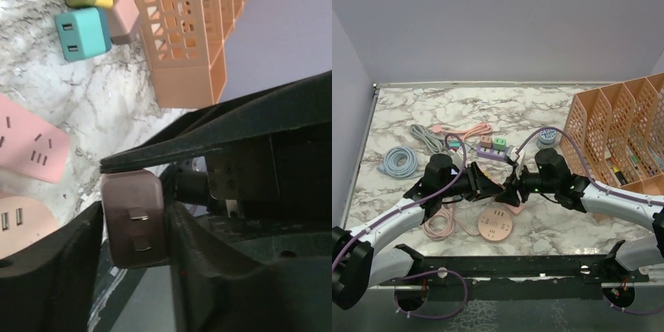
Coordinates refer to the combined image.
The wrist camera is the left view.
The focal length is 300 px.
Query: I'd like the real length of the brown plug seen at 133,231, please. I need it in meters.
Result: I'd put the brown plug seen at 133,231 at 0.043 meters.
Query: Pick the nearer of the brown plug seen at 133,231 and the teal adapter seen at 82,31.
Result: Going with the brown plug.
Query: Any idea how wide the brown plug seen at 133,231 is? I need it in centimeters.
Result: I'd put it at 2.5 centimeters.
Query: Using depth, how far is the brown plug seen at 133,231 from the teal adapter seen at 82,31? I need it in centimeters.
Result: It's about 20.5 centimeters.
